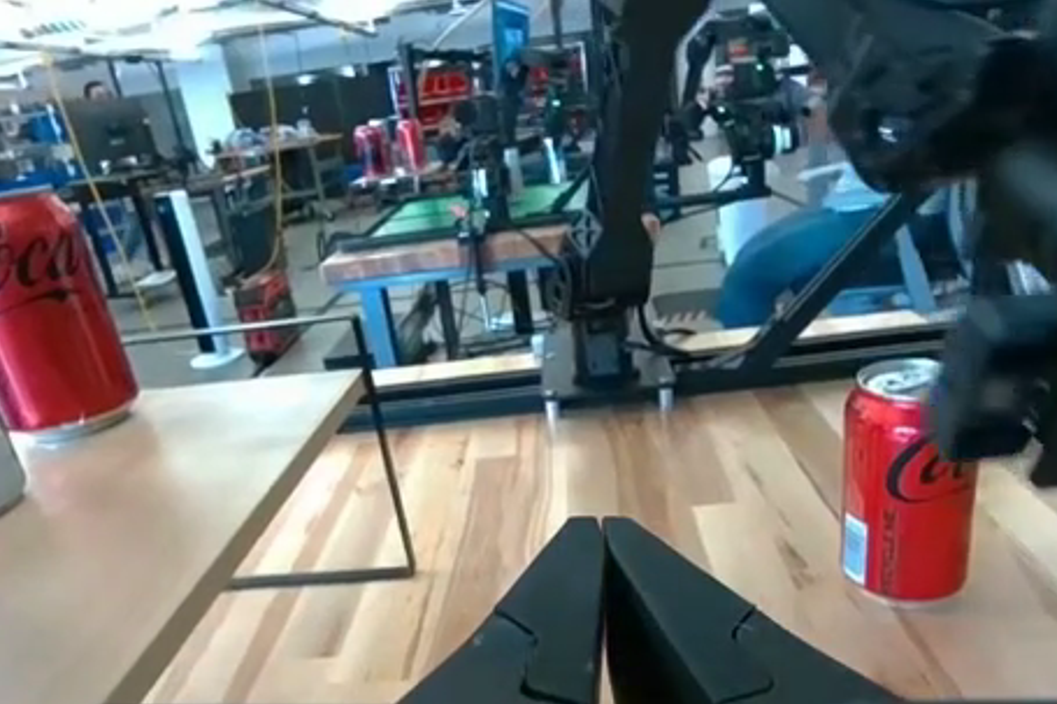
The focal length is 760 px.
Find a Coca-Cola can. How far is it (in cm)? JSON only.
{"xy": [909, 491], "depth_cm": 37.8}
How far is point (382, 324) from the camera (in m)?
1.814
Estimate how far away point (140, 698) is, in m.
0.214
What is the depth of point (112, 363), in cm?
40.5
